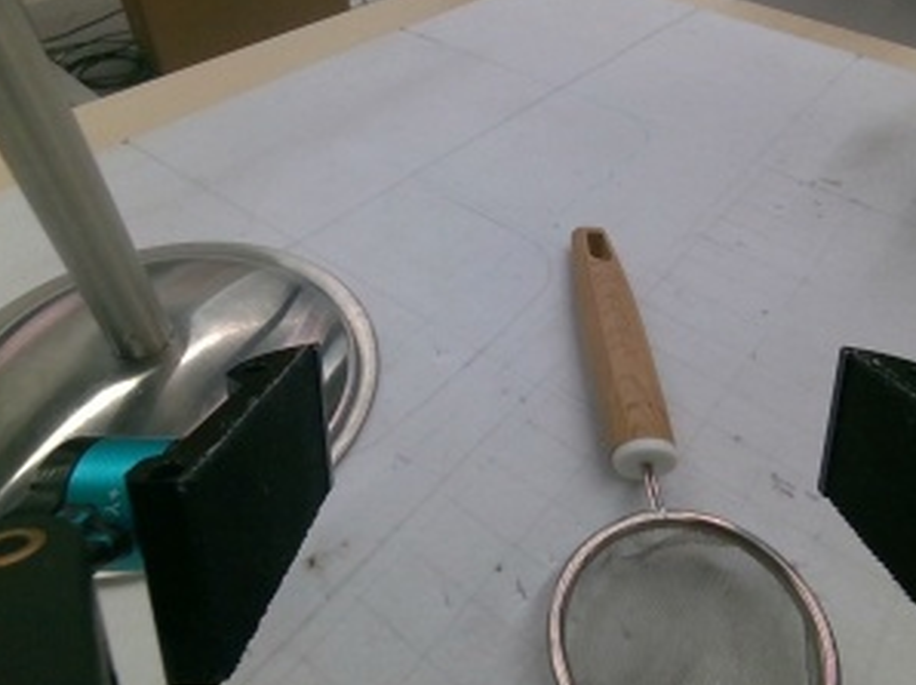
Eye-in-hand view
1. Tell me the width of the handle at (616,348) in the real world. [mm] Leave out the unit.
22
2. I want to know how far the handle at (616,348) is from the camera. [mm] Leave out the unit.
227
